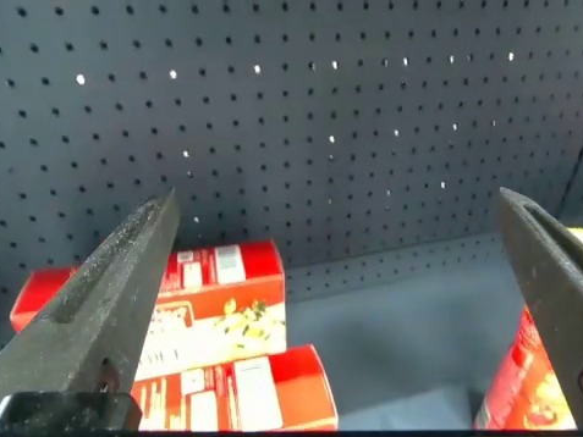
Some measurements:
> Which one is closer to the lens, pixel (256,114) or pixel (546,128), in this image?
Pixel (256,114)
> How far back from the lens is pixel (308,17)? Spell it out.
Forty-two centimetres
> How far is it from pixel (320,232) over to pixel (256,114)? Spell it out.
Seventeen centimetres
